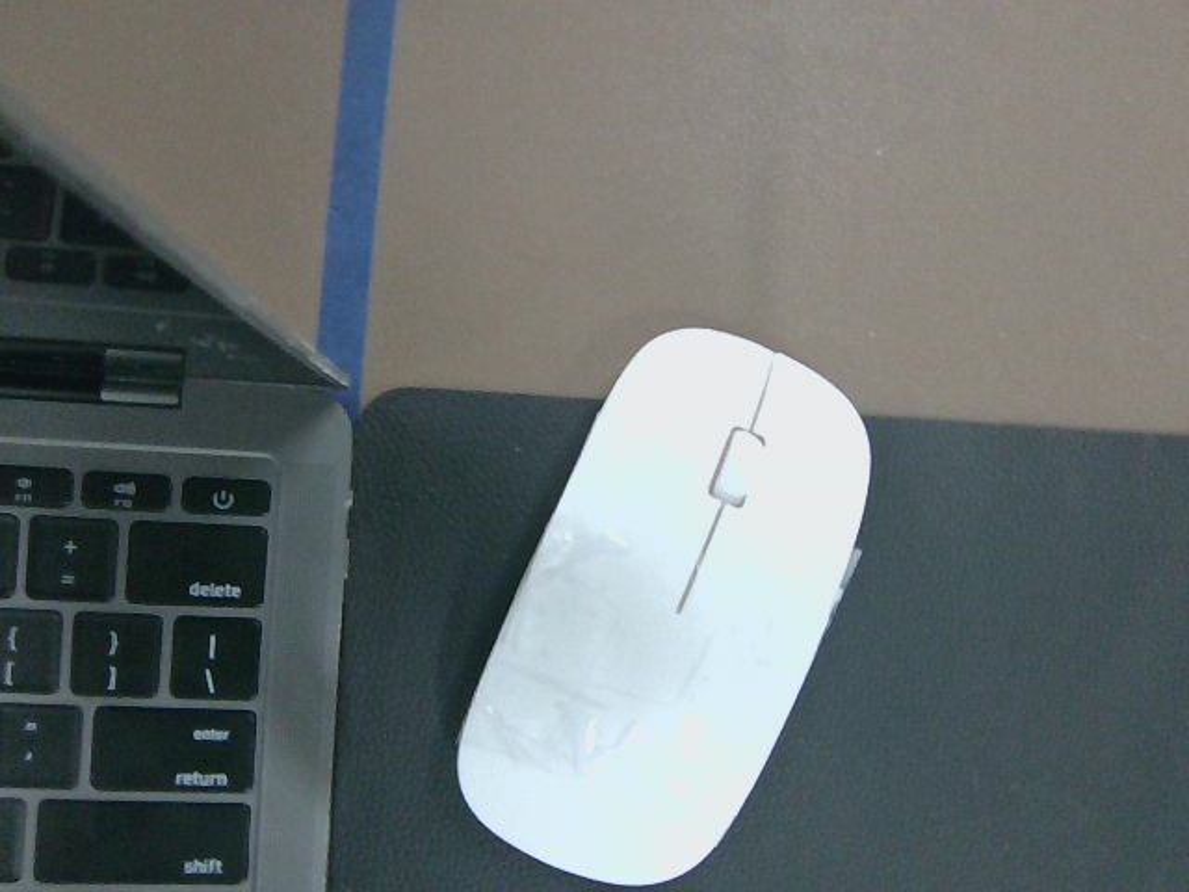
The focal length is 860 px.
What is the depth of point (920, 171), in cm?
18.9
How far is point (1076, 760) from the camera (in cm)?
19.4
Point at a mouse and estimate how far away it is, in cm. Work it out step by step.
Location: (682, 584)
Opposite edges: (536, 553), (809, 671)
Span in pixels = √((809 - 536)² + (671 - 553)²) = 297 px
Physical span ≈ 6.1 cm
Distance from the camera = focal length × physical span / span in pixels = 860 × 6.1 / 297 = 17.7 cm
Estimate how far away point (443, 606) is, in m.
0.181
